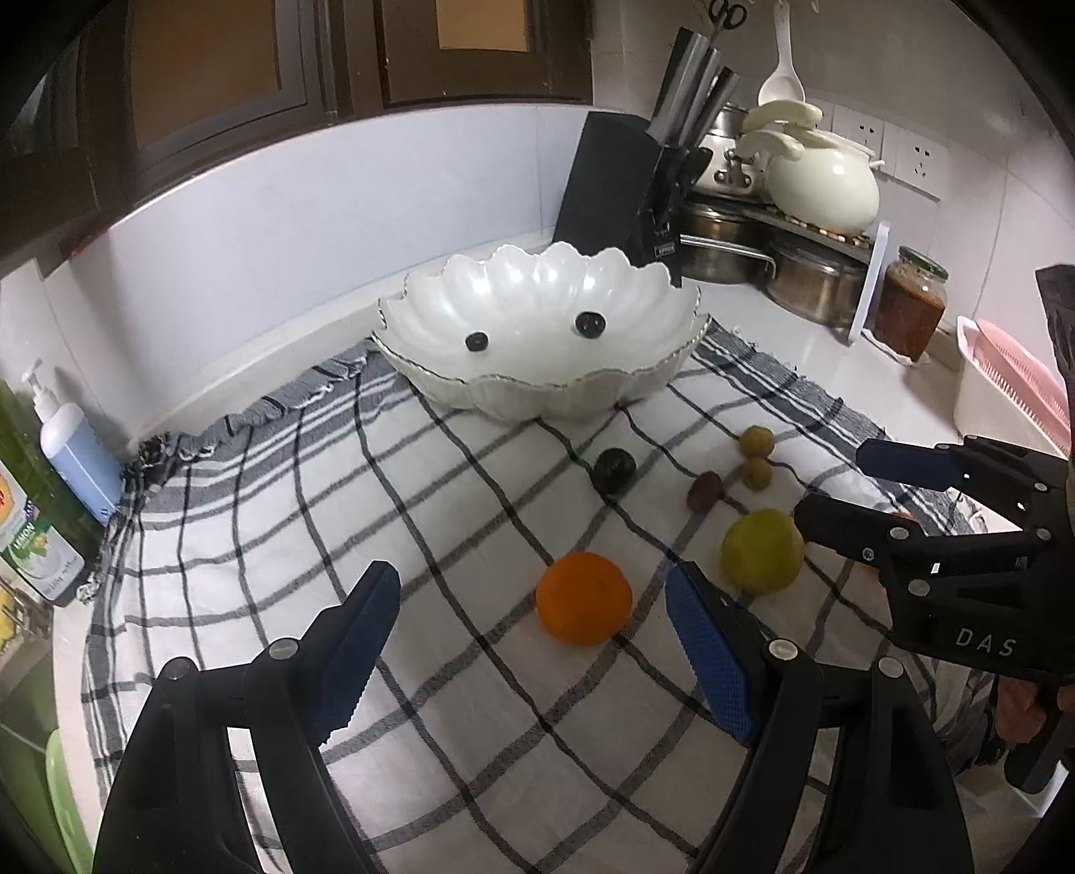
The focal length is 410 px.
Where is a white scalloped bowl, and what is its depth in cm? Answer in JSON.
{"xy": [572, 397], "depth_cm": 25.1}
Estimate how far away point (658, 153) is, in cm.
30.4
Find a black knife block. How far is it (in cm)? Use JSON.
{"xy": [622, 195], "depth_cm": 36.7}
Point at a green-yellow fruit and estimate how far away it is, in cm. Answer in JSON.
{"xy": [763, 552], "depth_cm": 17.9}
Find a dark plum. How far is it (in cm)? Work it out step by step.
Pixel: (615, 469)
Edge pixels: (595, 489), (630, 454)
Span in pixels = √((630 - 595)² + (489 - 454)²) = 49 px
Physical span ≈ 3.1 cm
Distance from the camera = focal length × physical span / span in pixels = 410 × 3.1 / 49 = 25.9 cm
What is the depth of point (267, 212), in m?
0.278
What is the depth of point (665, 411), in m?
0.314
